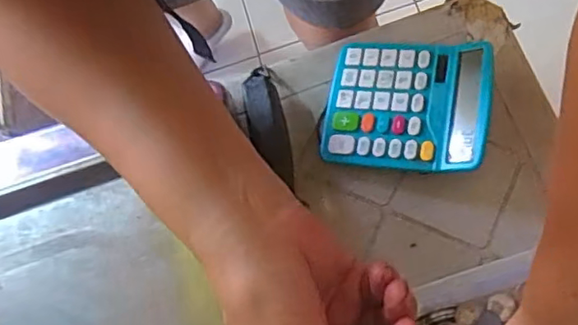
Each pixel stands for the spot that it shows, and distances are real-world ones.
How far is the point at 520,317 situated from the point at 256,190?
0.187m

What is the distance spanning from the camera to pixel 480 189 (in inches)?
18.45

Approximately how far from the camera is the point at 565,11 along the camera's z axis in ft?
4.073

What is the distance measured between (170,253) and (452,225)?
0.224 m

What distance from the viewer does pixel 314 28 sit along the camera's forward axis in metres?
0.727

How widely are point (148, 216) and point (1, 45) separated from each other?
0.142 metres

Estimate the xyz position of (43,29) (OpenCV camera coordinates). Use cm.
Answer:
(-12.3, -7.1, 32.0)

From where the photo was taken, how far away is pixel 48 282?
42.3 centimetres

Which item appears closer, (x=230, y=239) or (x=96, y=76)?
(x=230, y=239)

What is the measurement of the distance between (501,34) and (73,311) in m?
0.406

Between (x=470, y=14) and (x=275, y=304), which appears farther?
(x=470, y=14)

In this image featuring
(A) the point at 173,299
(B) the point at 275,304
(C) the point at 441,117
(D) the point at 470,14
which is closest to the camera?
(B) the point at 275,304

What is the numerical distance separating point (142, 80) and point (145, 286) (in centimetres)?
14.9

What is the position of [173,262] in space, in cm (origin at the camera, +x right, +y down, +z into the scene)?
(-7.2, 6.4, 40.6)

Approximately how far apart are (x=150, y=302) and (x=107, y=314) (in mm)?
29

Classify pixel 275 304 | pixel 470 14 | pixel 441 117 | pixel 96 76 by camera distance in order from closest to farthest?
pixel 275 304 → pixel 96 76 → pixel 441 117 → pixel 470 14

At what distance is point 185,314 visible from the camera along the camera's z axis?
1.294 ft

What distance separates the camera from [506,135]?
47.1 centimetres

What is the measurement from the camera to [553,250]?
31.0cm

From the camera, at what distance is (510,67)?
1.591ft

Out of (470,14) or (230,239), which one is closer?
(230,239)

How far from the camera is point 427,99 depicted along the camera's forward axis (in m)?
0.471

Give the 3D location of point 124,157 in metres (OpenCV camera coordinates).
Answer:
(-0.078, -0.004, 0.307)
